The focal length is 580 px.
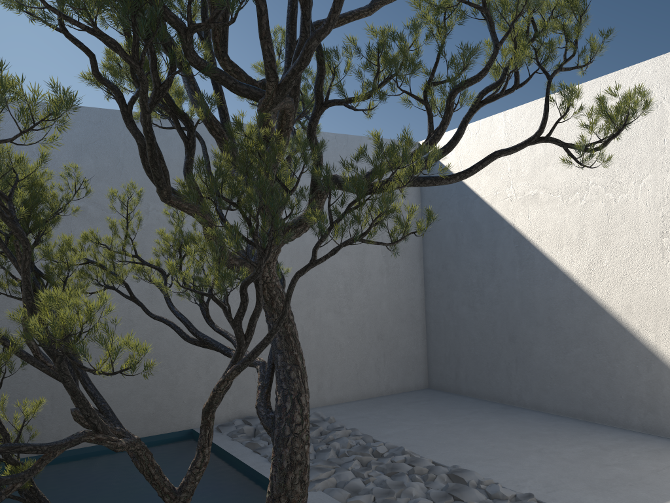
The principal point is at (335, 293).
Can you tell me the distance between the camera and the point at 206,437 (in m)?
2.10

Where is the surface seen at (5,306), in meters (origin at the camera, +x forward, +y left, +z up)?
(4.40, 2.50, -0.10)

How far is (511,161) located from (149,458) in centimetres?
439

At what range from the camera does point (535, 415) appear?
5.05 meters

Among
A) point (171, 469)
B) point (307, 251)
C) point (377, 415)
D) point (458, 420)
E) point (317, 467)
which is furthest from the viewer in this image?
point (307, 251)

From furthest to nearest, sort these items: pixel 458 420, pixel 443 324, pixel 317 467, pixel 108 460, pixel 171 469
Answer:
pixel 443 324
pixel 458 420
pixel 108 460
pixel 171 469
pixel 317 467

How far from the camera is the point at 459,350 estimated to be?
6048mm

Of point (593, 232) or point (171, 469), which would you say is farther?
point (593, 232)

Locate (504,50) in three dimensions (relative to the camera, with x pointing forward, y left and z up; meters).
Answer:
(1.89, -0.56, 0.80)

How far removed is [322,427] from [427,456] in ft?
3.86

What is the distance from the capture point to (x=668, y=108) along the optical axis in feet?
13.5

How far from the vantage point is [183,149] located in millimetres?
5099

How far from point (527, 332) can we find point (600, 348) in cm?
74

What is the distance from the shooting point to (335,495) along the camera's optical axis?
3371mm

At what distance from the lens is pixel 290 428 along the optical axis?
229 cm

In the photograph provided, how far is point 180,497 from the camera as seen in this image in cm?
209

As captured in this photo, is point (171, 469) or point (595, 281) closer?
point (171, 469)

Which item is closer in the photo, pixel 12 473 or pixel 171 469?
pixel 12 473

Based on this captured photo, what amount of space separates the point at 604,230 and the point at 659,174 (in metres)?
0.57

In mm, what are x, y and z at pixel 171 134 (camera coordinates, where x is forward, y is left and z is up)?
(5044, 1429, 1384)

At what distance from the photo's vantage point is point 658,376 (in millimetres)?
4256

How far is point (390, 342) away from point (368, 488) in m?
2.89

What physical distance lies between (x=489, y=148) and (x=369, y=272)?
1.71 meters
